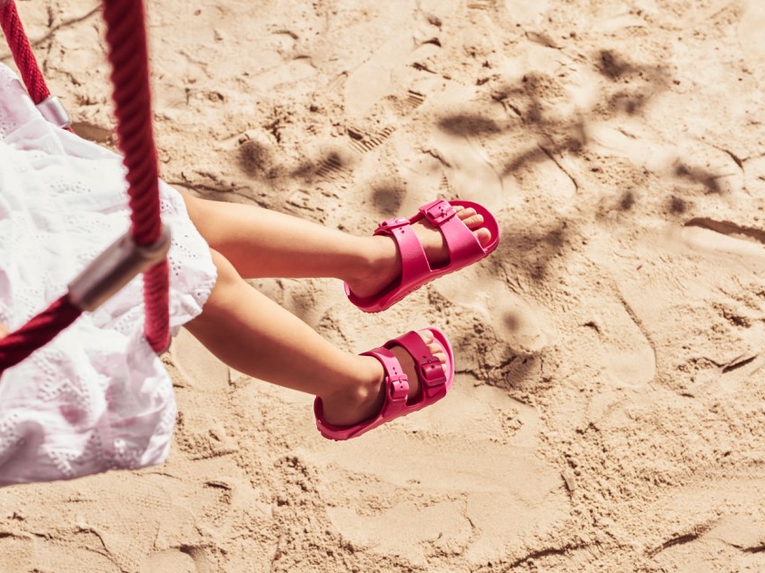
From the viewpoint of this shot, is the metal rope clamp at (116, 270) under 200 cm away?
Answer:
yes
